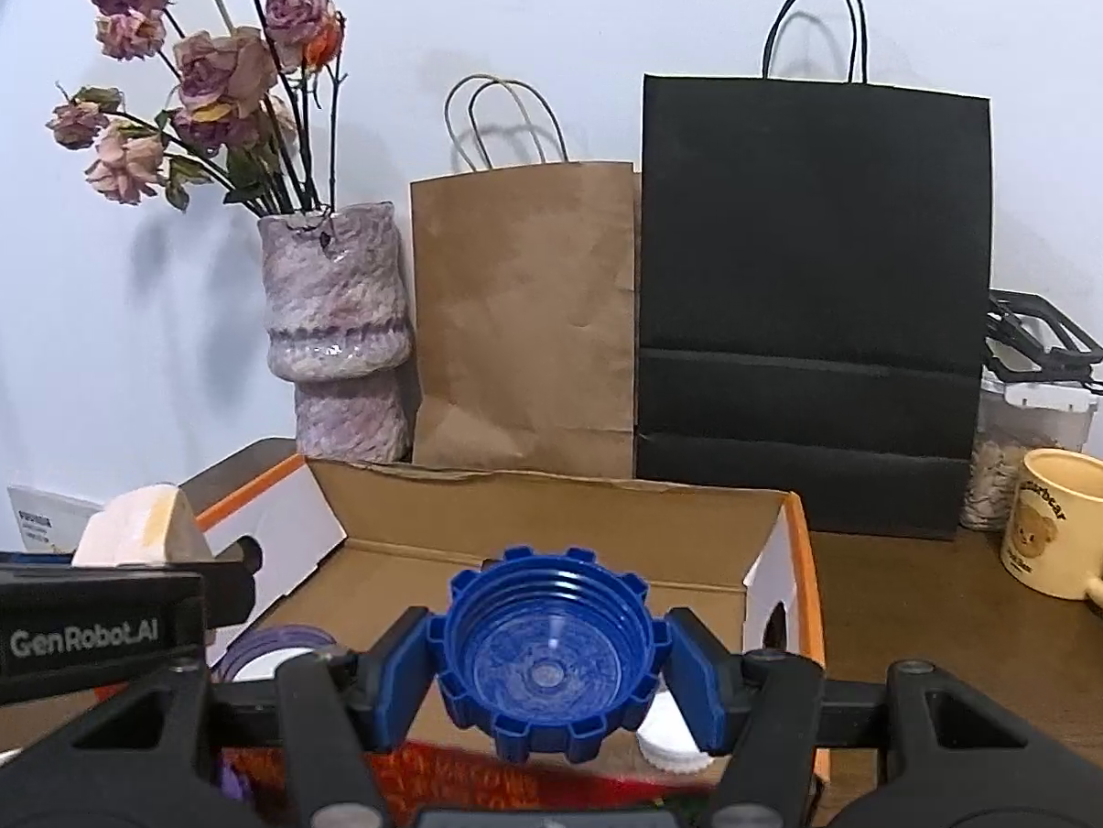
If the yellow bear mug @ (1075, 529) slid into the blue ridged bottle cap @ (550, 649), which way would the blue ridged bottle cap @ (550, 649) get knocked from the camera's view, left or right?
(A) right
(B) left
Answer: B
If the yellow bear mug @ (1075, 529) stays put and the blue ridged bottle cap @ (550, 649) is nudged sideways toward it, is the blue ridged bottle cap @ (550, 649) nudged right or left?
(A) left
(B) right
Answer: B
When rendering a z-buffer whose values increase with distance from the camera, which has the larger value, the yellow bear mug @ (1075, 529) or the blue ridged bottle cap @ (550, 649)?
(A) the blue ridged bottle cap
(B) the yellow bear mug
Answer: B
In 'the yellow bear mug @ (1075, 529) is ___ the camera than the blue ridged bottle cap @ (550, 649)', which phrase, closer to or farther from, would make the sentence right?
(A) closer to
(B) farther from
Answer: B
